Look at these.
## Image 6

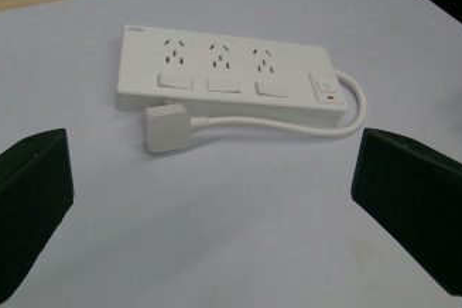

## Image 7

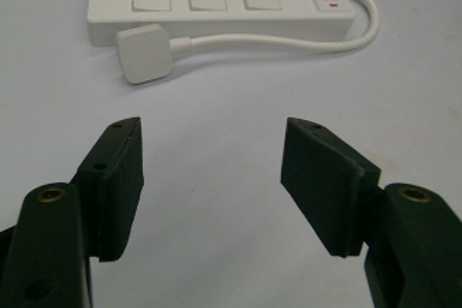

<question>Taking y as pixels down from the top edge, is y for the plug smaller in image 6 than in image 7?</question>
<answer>no</answer>
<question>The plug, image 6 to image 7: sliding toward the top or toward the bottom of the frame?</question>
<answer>toward the top</answer>
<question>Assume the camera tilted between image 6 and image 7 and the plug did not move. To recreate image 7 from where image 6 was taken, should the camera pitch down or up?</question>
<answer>down</answer>
